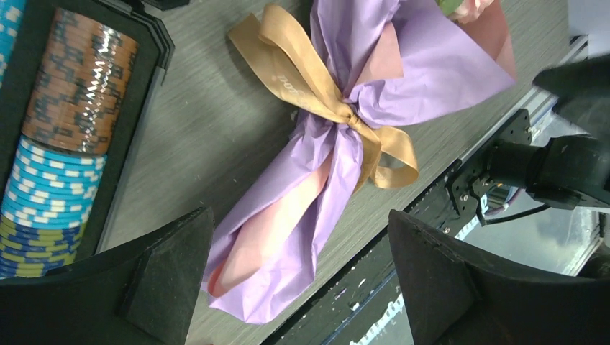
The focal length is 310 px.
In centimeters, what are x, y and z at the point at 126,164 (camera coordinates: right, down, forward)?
(-11.1, -0.6, 19.3)

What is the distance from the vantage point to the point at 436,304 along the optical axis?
0.306 feet

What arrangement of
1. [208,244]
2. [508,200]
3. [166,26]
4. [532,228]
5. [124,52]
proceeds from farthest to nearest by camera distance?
[532,228] → [508,200] → [166,26] → [124,52] → [208,244]

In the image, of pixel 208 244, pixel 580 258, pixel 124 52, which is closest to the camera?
pixel 208 244

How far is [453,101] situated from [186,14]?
22.9 cm

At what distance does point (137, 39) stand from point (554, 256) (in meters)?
0.885

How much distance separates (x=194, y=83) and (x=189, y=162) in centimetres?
6.5

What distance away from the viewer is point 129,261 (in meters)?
0.080

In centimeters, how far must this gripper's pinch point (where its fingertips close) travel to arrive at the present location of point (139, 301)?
8.0

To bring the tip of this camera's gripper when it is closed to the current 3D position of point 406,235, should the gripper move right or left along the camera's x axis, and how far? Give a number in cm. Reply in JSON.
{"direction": "right", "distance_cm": 4.3}

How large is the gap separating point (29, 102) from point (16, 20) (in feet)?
0.129

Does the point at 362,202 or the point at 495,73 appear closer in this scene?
the point at 495,73

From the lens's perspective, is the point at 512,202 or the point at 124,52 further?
the point at 512,202

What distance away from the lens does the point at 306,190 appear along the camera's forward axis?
24.5 centimetres

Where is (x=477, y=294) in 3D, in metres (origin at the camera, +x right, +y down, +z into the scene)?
(0.040, 0.028, 0.072)

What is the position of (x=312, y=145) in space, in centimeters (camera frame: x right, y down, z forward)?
(0.6, -2.2, 24.6)

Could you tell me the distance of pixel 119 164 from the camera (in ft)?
0.628

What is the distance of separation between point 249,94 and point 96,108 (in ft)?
0.426

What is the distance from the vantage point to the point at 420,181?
0.413 meters

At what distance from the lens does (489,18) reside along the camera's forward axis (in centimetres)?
30.2

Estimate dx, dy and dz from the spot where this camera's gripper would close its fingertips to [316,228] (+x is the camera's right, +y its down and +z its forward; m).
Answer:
(0.013, 0.029, 0.120)

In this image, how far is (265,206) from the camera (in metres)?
0.224

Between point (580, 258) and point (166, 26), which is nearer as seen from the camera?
point (166, 26)

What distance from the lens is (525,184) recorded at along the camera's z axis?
0.417m

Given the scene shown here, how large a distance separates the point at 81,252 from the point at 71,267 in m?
0.142

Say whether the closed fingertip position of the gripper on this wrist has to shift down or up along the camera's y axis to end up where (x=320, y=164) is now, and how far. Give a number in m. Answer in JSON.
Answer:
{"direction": "up", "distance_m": 0.026}

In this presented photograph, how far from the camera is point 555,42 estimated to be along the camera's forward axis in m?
0.506
